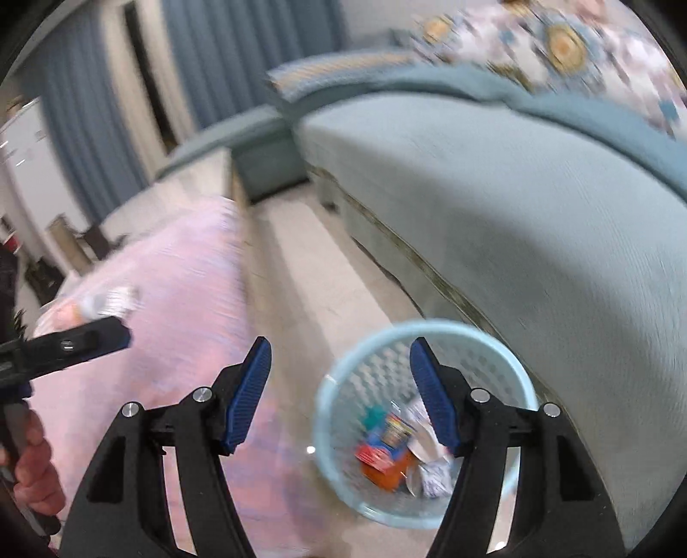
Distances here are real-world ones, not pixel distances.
Query: How far does the point at column 174, row 272 sit from the point at column 141, row 132?
Result: 2.235 m
Query: How far does the point at column 388, row 295 sit from the point at column 141, row 208?
Result: 0.870 m
Query: How far does the point at column 159, row 417 sit from the point at column 515, row 350?
Result: 0.409 m
Query: Estimate the distance between the camera and the point at column 141, row 132.
Result: 1.477 m
Query: Let me know the depth of the point at column 174, row 272.
Result: 0.307 m
Query: Say which is nearer to the lens: the point at column 476, row 223 or the point at column 388, row 295.
Result: The point at column 476, row 223
Query: Check if the point at column 515, row 350 is closer to camera than the point at column 159, row 417. Return a boolean.
Result: False
Query: what depth is the point at column 141, row 208 at
Result: 0.690 m
